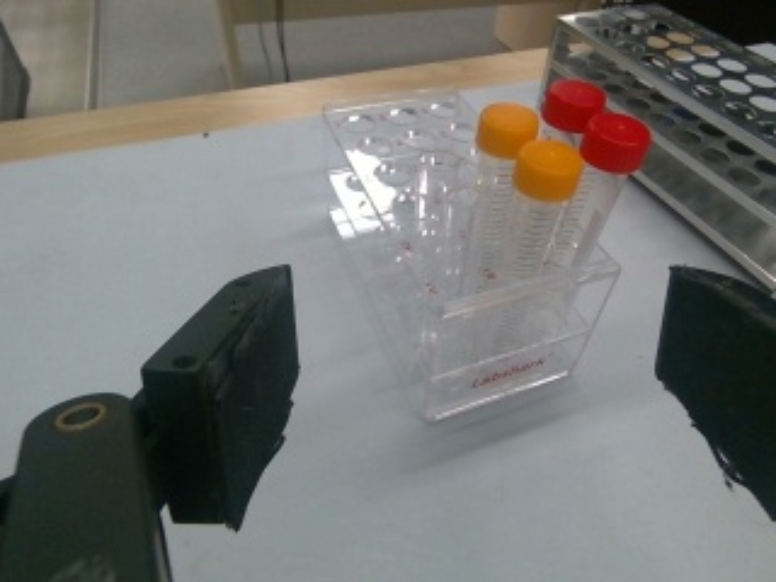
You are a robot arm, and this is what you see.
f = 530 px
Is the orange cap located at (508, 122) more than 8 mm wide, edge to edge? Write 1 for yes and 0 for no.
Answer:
1
